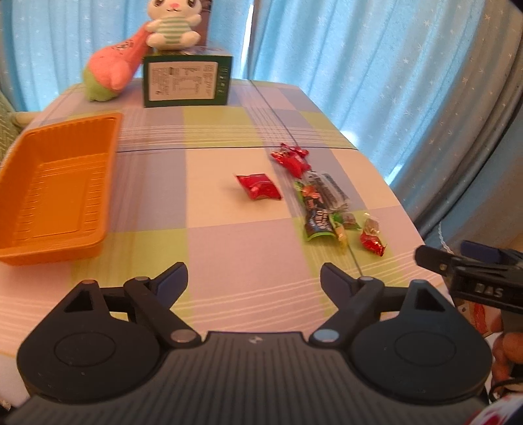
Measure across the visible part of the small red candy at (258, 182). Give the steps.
True span ≈ 3.6 cm
Edge pixels: (258, 174), (258, 198)
Apparent span = 198 - 174 = 24 px
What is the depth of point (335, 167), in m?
0.463
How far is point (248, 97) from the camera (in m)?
0.621
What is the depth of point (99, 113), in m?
0.461
